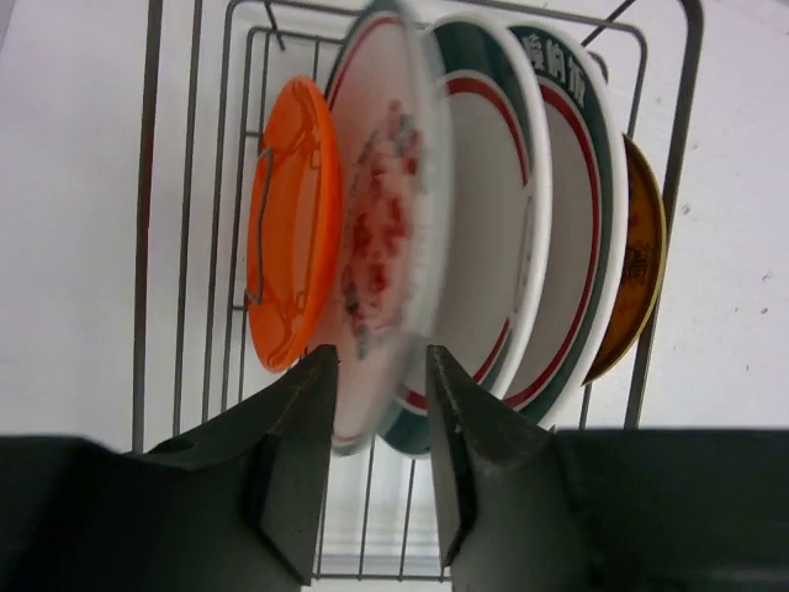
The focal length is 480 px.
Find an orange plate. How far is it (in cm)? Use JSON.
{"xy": [300, 239], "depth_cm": 22.1}
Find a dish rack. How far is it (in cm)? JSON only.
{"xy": [269, 30], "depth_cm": 29.8}
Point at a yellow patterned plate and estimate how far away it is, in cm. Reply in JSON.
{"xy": [645, 253], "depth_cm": 20.7}
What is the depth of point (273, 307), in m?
0.253
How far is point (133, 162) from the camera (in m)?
0.304
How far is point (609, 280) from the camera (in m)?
0.162
